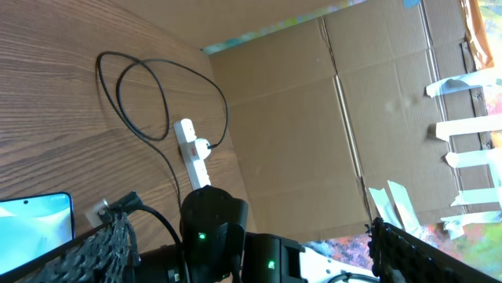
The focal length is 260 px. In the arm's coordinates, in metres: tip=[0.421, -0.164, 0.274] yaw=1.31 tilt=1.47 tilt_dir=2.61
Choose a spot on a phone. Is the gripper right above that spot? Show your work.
Phone: at (37, 221)
Spot straight below the gripper: left of the picture
Error right in the picture ≈ 0.071 m
Error up in the picture ≈ 0.096 m
Picture right, in the arm's axes = (cos(yaw), sin(yaw)) = (cos(1.31), sin(1.31)) = (0.258, 0.966)
Picture up, in the arm's axes = (-sin(yaw), cos(yaw)) = (-0.966, 0.258)
Move = error right * picture right + error up * picture up = 0.071 * (0.258, 0.966) + 0.096 * (-0.966, 0.258) = (-0.074, 0.093) m
Target = tip + move = (0.421, -0.164) + (-0.074, 0.093) = (0.347, -0.071) m
Distance to move = sqrt((-0.074)^2 + 0.093^2) = 0.119 m
Lined up (within 0.02 m)? 0.119 >= 0.02, so no
